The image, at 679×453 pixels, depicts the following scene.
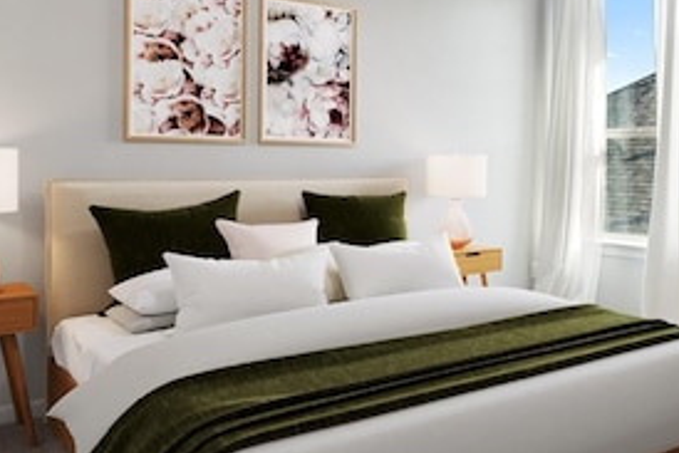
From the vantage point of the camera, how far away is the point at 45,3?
3.52 metres

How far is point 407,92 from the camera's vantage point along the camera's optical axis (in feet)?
15.4

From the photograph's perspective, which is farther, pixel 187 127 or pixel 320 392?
pixel 187 127

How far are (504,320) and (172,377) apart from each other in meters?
1.26

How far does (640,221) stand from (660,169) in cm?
58

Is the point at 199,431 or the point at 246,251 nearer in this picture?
the point at 199,431

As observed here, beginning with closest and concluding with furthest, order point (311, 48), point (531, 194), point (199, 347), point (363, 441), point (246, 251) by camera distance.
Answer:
point (363, 441) < point (199, 347) < point (246, 251) < point (311, 48) < point (531, 194)

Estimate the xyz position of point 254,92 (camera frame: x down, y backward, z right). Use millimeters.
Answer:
(-727, -4111, -442)

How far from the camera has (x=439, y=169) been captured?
4558 millimetres

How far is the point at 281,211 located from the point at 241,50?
34.4 inches

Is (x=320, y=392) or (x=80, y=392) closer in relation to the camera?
(x=320, y=392)

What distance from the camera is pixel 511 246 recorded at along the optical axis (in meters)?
5.34

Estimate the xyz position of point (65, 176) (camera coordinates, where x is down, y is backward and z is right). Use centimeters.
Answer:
(-24, -365, -124)

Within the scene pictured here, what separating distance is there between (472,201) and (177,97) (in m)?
2.18

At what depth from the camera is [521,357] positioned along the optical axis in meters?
2.50

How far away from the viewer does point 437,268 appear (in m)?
3.51

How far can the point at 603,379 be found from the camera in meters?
2.34

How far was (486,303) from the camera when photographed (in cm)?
304

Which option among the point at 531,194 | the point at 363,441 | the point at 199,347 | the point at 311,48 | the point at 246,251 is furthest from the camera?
the point at 531,194

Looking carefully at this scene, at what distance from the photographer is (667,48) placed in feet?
14.5

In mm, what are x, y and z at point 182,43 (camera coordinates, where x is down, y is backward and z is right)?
(-929, -3868, -772)

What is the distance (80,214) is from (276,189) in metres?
0.98

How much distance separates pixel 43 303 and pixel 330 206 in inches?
56.0
